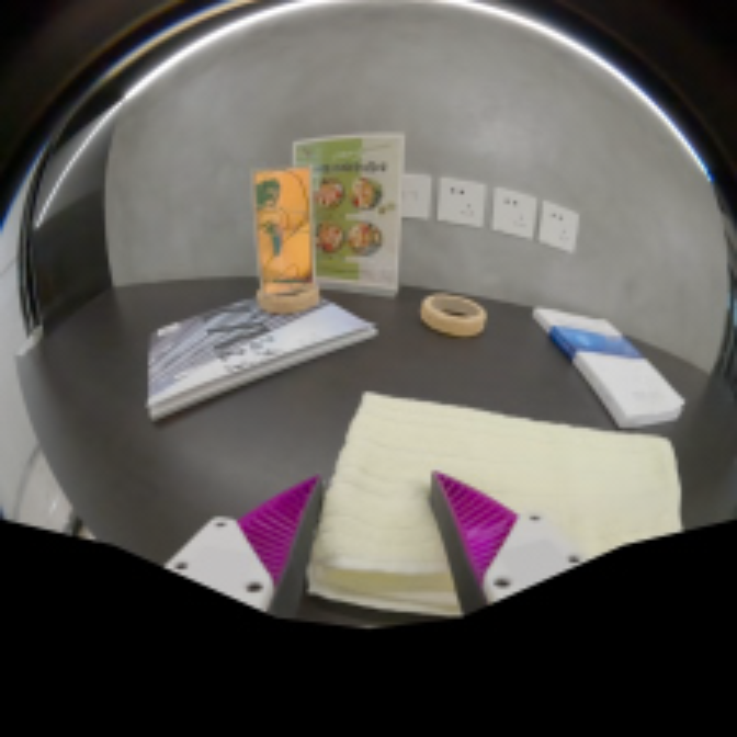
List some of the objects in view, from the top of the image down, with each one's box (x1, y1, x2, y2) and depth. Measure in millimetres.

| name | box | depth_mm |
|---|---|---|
| white wall socket | [401, 174, 431, 220] | 456 |
| white wall socket | [438, 178, 487, 227] | 452 |
| white wall socket | [494, 188, 536, 240] | 432 |
| white wall socket | [540, 201, 579, 253] | 422 |
| tape roll | [257, 286, 319, 313] | 434 |
| tape roll | [421, 293, 487, 339] | 448 |
| magazine | [148, 299, 378, 418] | 318 |
| pale yellow towel | [309, 395, 681, 615] | 140 |

